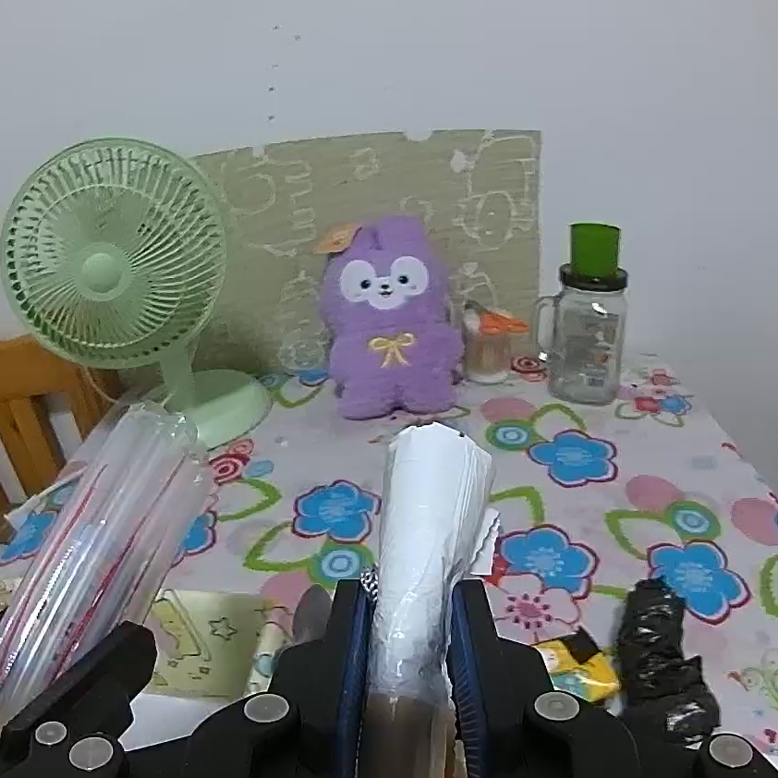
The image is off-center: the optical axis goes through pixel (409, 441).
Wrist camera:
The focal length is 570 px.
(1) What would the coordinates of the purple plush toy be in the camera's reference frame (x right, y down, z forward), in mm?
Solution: (-24, -157, 560)
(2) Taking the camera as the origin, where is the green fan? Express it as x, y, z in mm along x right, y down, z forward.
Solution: (-237, -182, 396)
